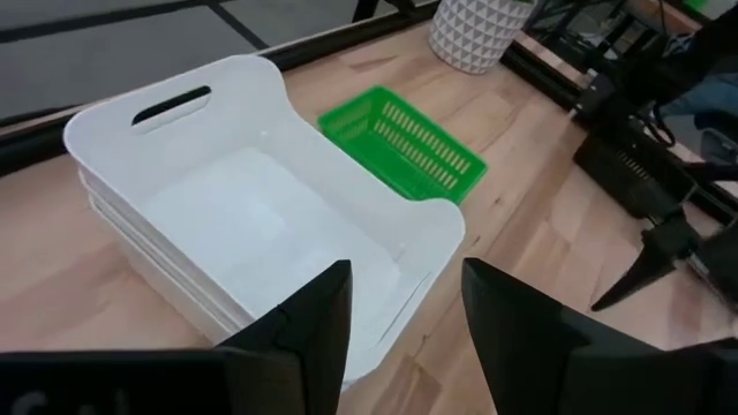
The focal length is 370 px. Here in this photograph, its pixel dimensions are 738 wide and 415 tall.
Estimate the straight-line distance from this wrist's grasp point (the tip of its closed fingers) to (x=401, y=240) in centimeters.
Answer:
17.0

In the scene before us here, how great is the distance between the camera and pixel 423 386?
293 mm

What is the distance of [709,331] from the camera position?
444 mm

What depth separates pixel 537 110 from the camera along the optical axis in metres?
0.62

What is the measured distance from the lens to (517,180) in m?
0.49

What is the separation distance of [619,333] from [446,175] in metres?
0.36

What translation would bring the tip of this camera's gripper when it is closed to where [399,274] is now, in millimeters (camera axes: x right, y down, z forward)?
(10, 29, 175)

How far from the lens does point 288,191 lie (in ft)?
0.98

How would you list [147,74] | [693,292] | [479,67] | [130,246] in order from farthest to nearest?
[147,74], [479,67], [693,292], [130,246]

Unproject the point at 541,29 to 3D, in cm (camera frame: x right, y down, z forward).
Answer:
(116.1, -125.3, 254.7)

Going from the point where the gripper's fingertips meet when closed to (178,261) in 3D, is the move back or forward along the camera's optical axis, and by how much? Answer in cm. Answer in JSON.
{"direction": "forward", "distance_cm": 6.7}

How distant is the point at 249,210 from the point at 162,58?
1.58 m

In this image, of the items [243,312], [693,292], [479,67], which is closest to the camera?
[243,312]

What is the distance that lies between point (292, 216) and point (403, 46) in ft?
1.36

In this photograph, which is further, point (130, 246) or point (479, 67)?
point (479, 67)

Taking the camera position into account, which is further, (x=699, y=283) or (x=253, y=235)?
(x=699, y=283)

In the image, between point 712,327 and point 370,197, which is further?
point 712,327

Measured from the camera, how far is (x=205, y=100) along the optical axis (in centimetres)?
24.8

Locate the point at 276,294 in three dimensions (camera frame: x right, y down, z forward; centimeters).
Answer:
(-6.6, 5.7, 25.5)

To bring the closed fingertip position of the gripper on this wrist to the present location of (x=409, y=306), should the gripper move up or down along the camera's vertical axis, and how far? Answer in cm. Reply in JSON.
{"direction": "down", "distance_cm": 3.3}

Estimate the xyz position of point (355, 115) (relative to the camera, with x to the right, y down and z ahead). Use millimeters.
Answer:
(-18, -101, 394)

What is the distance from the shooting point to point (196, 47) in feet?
5.30

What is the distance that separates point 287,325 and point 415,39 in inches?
24.98

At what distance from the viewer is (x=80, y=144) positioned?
7.23 inches

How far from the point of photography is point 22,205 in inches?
10.67

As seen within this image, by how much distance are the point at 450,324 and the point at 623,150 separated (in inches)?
18.39

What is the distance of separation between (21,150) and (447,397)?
38.0 centimetres
